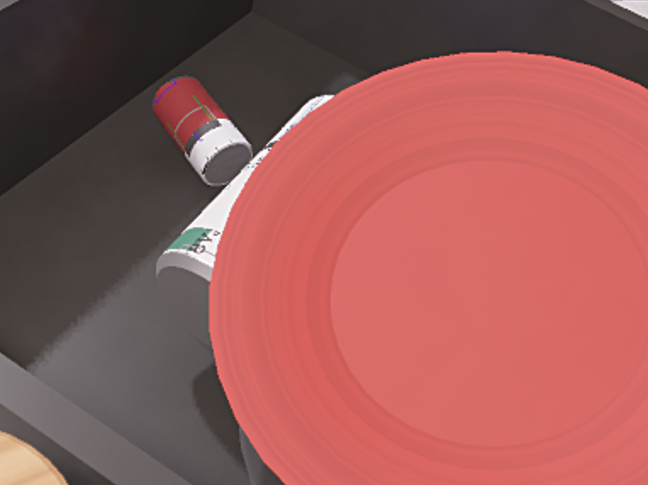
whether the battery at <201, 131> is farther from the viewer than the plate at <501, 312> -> Yes.
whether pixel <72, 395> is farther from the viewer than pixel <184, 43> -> No.
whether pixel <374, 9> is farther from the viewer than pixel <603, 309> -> Yes.
